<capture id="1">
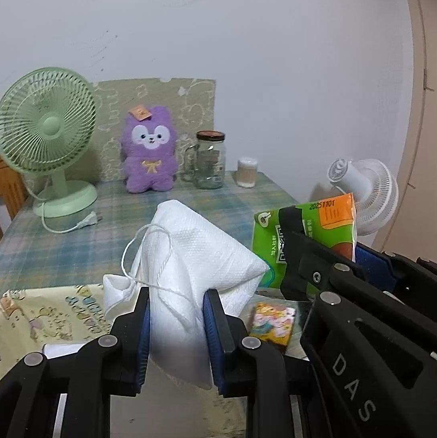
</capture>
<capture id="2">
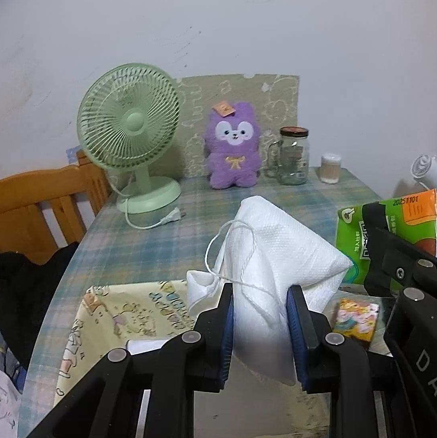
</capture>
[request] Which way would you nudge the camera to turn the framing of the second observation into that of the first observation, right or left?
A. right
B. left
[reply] A.
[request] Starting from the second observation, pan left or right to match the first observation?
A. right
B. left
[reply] A.
